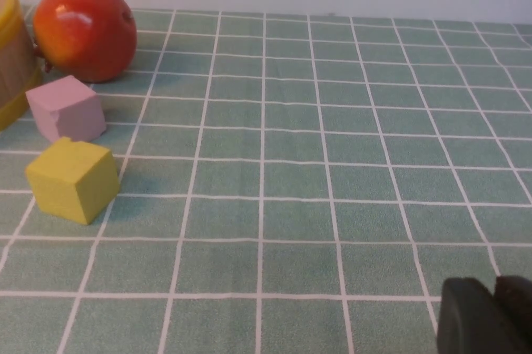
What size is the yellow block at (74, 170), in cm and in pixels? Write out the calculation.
Physical size ≈ 4.8 cm
Edges: (60, 216), (84, 142)
Size in pixels = √((84 - 60)² + (216 - 142)²) = 78 px
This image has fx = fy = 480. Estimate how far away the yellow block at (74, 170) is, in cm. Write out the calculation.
Distance from the camera = focal length · physical size / size in pixels = 480 · 4.8 / 78 = 29.5 cm
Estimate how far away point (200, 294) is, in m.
0.264
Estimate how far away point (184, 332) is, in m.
0.247
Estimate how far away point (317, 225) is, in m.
0.308
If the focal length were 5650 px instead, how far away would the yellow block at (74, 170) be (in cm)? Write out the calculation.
Distance from the camera = focal length · physical size / size in pixels = 5650 · 4.8 / 78 = 347.7 cm
